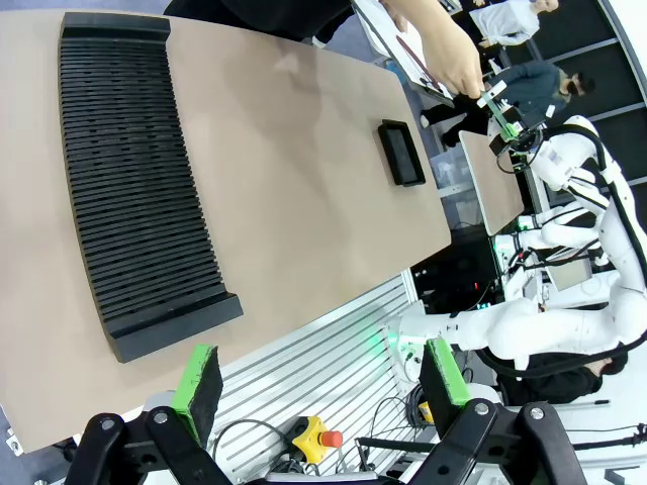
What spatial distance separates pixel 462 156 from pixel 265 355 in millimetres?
1874

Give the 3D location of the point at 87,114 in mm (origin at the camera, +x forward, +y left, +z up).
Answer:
(387, 307, 174)

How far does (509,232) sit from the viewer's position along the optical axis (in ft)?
7.151

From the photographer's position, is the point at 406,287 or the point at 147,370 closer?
the point at 147,370

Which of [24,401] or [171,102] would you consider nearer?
[24,401]

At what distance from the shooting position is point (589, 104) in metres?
3.420

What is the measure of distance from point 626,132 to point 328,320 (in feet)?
15.127

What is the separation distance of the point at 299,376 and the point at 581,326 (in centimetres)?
68.6

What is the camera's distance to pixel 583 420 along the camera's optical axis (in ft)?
7.958

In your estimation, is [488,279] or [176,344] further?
[488,279]

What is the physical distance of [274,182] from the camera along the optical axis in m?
0.639

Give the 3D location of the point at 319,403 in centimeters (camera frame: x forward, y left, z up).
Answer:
(80.6, 0.7, -36.3)

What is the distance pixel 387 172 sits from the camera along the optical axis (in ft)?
3.041

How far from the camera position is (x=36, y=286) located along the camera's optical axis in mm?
325

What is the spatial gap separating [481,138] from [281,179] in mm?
1980

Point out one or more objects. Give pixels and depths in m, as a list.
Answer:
- emergency-stop button [325, 440]: 0.685 m

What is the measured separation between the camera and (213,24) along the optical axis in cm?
59.6

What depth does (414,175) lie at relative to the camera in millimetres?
1011
